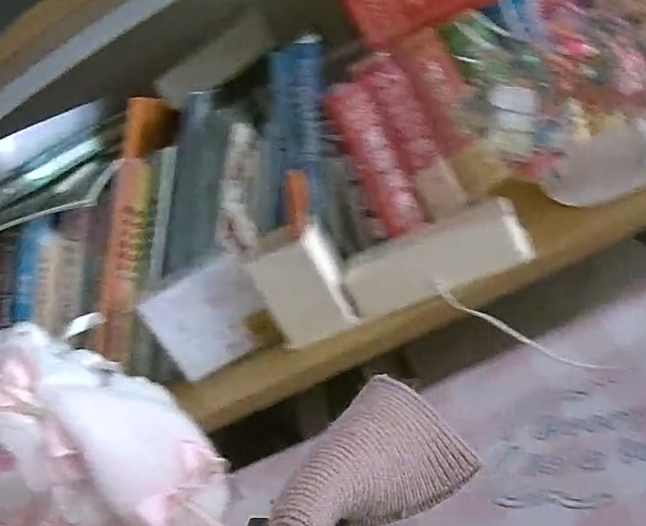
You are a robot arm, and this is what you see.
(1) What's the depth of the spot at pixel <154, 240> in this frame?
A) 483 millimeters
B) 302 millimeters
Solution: A
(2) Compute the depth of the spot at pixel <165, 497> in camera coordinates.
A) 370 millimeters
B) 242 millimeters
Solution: A
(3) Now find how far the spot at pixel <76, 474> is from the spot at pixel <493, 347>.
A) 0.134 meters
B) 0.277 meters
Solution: B
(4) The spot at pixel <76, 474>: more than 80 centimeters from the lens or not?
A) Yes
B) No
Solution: B
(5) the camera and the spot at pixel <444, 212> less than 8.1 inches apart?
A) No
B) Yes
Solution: A
